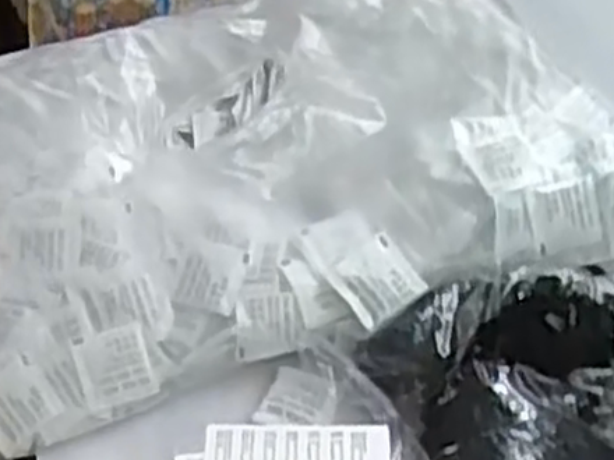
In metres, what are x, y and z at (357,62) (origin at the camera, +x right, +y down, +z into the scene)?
(0.036, -0.120, 0.743)

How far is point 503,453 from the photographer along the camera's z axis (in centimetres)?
50.8

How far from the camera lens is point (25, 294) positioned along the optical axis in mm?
566

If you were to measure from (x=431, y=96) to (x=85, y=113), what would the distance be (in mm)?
231

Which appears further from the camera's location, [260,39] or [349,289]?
[260,39]

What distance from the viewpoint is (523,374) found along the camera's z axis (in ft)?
1.746

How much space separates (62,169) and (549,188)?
0.286 m

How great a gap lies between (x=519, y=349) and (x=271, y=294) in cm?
13.3

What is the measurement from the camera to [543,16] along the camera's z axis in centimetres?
106.8

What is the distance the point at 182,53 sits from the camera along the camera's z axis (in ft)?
2.475

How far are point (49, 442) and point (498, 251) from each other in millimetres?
273

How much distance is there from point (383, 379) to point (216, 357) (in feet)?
0.296

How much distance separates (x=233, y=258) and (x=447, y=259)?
119mm

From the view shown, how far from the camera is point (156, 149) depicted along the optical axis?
0.645 m

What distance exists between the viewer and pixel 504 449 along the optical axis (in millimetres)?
509

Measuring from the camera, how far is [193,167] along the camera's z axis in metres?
0.623

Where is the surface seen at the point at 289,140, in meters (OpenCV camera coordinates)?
(-0.011, -0.056, 0.640)

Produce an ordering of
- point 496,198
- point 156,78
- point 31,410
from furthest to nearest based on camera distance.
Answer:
1. point 156,78
2. point 496,198
3. point 31,410

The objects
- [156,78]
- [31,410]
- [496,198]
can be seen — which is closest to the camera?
[31,410]

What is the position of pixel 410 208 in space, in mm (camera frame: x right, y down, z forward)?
(60, -12, 606)

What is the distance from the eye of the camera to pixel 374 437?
50.9 cm

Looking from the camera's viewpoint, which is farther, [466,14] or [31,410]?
[466,14]
